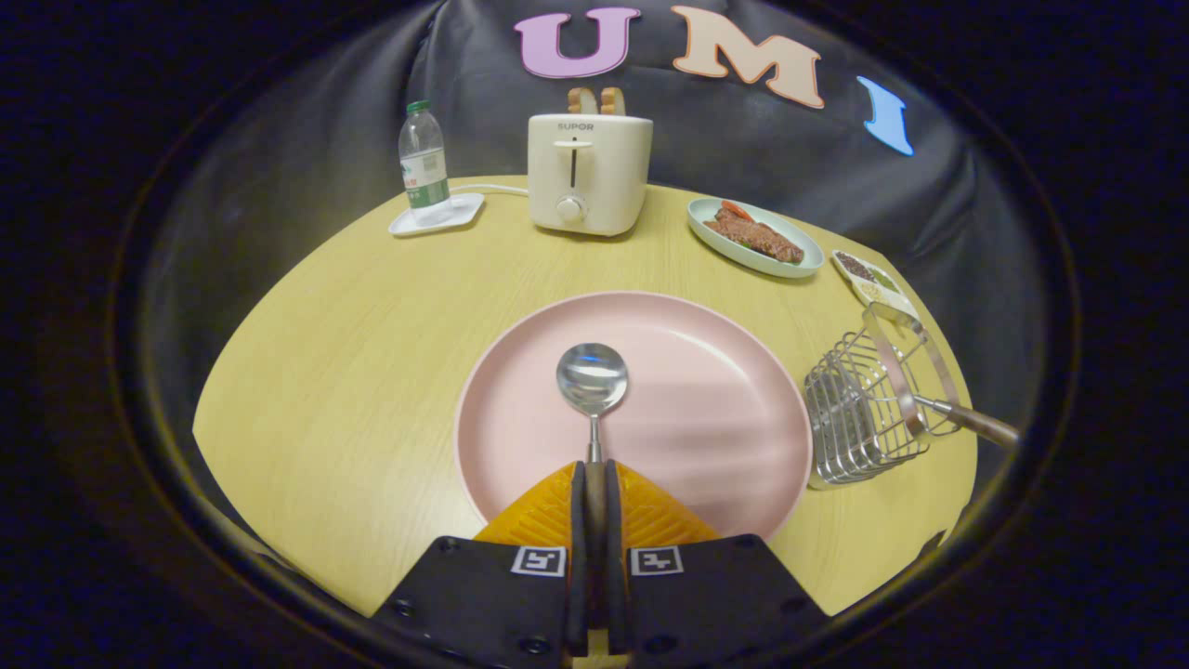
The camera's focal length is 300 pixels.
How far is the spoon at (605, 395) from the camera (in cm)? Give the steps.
Real size ≈ 3.6 cm
Endpoints: (574, 408), (628, 387)
Size in pixels = sqrt((628 - 574)^2 + (408 - 387)^2) = 58 px
Distance = focal length * real size / size in pixels = 300 * 3.6 / 58 = 18.6 cm
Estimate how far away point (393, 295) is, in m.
0.256
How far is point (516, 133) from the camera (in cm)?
52.5
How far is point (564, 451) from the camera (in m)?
0.161
